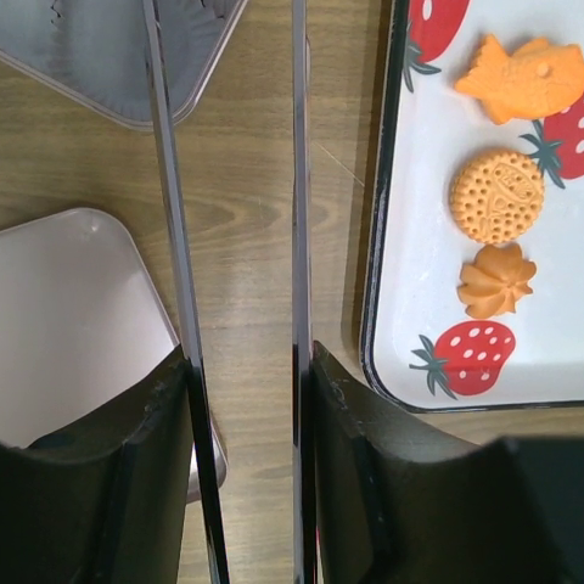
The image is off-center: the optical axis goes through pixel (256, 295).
how far away is the orange cookie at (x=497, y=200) from the gripper's fingertips in x, y and z? use centimeters and camera axes x right, y down, z forward, measuring from the fingertips.
(12.6, -6.7, 9.3)
